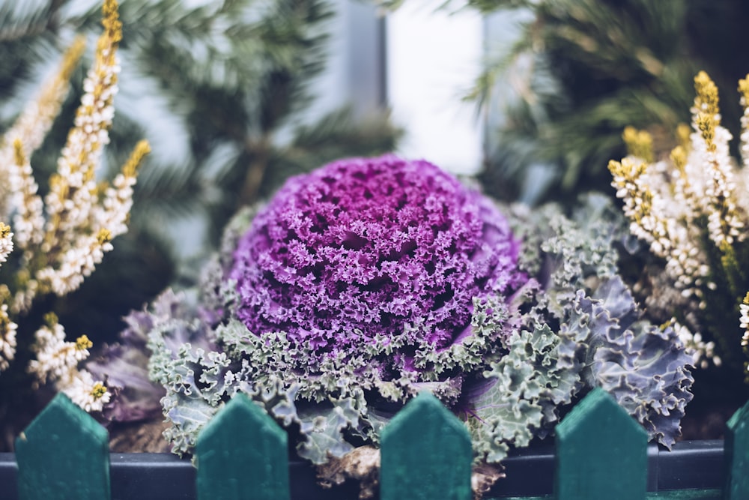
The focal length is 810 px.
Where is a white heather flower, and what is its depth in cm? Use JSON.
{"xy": [85, 148], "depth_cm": 39.7}
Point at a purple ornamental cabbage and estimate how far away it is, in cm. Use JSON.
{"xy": [373, 256], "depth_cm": 38.7}
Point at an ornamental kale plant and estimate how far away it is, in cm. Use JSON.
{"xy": [411, 313], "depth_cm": 38.6}
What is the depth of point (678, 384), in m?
0.370
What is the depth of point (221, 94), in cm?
52.8
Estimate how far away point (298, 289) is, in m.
0.394
